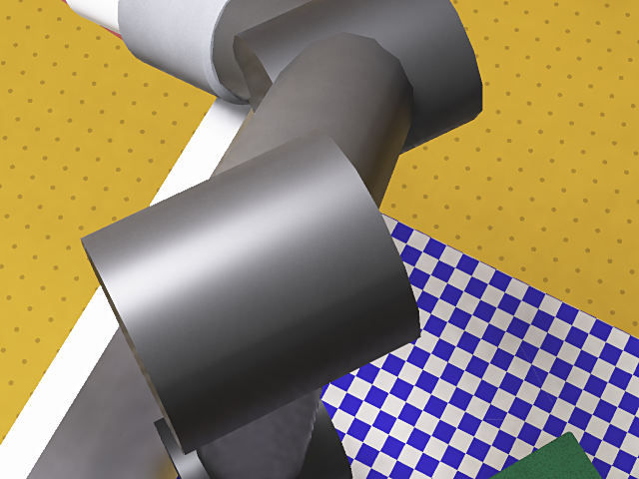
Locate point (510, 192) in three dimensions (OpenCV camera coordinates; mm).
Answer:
(246, -61, 1860)

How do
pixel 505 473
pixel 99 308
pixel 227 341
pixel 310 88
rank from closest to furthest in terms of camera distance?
pixel 227 341, pixel 310 88, pixel 99 308, pixel 505 473

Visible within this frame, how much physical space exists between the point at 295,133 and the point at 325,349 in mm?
107

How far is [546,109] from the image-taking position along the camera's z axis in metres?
1.903

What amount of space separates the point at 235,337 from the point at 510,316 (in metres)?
0.626

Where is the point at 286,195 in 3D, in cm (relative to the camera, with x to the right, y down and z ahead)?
(-1.1, -1.5, 48.0)

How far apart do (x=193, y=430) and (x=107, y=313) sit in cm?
28.0

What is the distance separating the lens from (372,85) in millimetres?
618

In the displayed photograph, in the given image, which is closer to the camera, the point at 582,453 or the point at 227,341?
the point at 227,341

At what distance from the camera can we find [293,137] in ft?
1.809

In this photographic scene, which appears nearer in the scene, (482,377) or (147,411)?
(147,411)

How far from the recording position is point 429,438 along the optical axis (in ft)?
3.403

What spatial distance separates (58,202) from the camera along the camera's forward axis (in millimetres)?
1852

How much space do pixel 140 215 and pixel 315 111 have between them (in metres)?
0.108

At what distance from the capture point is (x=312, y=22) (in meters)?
0.663

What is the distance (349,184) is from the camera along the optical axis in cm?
48.1

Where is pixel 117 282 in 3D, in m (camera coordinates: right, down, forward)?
(-0.065, 0.014, 0.468)

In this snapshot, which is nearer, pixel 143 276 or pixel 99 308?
pixel 143 276

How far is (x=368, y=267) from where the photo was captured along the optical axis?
477 mm

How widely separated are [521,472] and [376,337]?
53.4 cm

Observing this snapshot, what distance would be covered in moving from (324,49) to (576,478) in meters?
0.466

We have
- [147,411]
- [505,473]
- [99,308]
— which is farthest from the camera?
[505,473]

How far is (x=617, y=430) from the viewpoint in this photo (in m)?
1.040
